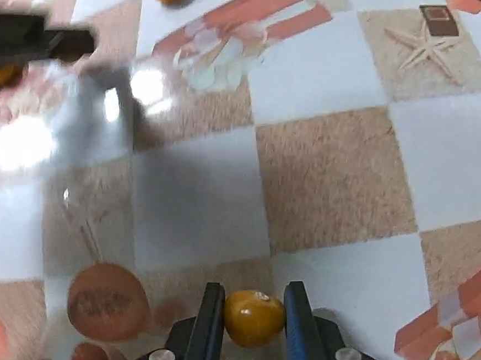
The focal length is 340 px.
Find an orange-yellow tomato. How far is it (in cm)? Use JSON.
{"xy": [253, 315], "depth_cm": 10.4}
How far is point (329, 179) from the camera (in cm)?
14.8
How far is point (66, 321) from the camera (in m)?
0.159
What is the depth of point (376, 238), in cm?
13.9
